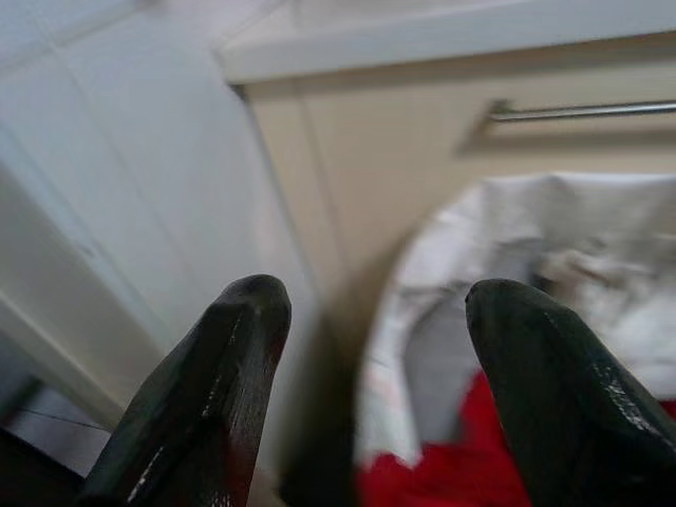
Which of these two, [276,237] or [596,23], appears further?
[276,237]

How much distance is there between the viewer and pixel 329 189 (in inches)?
19.49

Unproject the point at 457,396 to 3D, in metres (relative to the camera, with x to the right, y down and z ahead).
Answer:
(0.099, 0.123, 0.372)

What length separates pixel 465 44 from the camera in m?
0.338

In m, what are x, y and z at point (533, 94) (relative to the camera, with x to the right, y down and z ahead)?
(0.160, -0.137, 0.357)

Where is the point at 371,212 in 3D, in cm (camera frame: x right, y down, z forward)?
(3.2, -5.1, 50.2)

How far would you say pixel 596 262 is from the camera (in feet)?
1.126

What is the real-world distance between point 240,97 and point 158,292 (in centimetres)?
21.6

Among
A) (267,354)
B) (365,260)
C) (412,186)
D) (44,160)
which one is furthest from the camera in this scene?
(365,260)

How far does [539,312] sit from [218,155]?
0.380 m

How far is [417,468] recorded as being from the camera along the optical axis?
0.333 meters

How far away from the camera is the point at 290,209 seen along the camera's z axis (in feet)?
1.759

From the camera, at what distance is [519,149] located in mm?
393

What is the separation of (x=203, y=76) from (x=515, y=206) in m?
0.314

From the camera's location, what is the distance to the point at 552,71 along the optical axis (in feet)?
1.118

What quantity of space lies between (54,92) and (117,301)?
144 millimetres

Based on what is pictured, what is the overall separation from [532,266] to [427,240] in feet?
0.426

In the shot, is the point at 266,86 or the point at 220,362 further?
the point at 266,86

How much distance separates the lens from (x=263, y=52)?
0.390 m

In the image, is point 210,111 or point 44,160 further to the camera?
point 210,111

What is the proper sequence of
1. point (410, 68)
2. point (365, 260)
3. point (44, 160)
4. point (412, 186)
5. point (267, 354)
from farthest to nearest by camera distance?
point (365, 260) > point (412, 186) > point (410, 68) > point (44, 160) > point (267, 354)

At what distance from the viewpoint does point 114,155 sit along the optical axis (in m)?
0.296

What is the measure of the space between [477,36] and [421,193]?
169 millimetres
